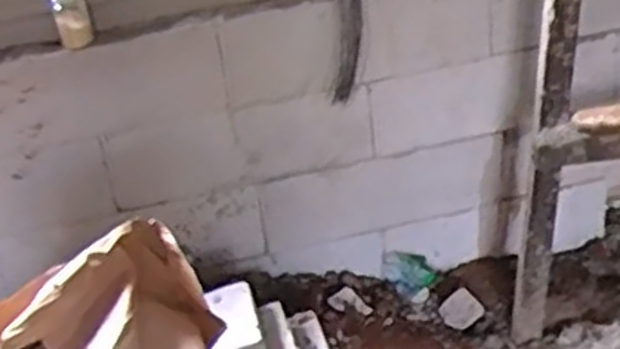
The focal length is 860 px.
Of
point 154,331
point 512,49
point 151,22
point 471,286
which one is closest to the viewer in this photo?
point 154,331

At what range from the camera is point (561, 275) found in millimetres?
2091

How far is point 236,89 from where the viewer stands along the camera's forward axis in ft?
5.827

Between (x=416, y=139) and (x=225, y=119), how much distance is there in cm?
50.6

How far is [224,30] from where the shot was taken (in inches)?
68.43

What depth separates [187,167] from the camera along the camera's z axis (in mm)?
1847

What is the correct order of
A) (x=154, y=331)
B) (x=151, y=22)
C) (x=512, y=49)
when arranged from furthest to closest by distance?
(x=512, y=49)
(x=151, y=22)
(x=154, y=331)

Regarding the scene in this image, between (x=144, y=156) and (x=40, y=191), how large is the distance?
0.227 meters

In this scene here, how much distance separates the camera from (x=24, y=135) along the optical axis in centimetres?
170.6

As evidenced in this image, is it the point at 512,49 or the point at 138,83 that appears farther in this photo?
the point at 512,49

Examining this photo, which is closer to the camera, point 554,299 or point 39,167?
point 39,167

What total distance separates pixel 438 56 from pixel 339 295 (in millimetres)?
587

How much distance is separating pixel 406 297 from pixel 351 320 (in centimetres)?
17.5

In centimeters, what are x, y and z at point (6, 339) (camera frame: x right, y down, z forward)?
(-44.0, 23.9, 125.1)

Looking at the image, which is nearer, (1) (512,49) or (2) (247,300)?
(2) (247,300)

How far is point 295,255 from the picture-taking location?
6.573ft

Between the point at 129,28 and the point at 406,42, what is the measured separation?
1.886 ft

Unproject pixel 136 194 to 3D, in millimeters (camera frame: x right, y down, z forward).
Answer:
(-373, 43, 1854)

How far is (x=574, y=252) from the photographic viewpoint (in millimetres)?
2144

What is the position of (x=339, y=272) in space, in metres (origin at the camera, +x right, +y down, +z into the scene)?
(0.069, 0.231, 2.038)

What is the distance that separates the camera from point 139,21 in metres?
1.684

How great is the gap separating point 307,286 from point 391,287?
212mm

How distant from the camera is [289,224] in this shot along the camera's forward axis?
195.5cm
